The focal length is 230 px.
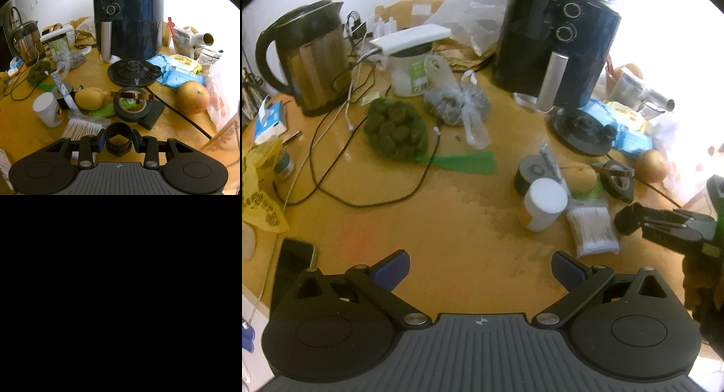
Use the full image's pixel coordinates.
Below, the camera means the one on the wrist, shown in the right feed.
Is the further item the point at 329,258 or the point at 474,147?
the point at 474,147

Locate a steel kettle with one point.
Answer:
(310,54)

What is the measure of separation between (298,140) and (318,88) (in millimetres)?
114

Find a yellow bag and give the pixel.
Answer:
[257, 187]

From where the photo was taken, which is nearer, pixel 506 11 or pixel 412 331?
pixel 412 331

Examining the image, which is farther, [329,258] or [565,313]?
[329,258]

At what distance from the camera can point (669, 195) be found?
0.354m

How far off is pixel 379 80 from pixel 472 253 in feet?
1.486

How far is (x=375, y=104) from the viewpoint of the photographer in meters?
0.349

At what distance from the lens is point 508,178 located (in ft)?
1.104

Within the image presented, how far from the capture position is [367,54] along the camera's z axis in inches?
11.58

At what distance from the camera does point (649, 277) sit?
6.9 cm

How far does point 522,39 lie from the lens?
1.135 feet

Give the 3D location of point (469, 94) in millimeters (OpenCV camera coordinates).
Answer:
(-21, -183, 379)

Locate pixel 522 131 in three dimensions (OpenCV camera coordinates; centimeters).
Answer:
(7.8, -11.7, 39.8)

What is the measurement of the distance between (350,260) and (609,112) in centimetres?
58.1

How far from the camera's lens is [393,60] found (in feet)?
1.131

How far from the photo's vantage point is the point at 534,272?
0.870 feet

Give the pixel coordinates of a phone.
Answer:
(292, 272)

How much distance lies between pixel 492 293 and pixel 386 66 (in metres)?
0.558
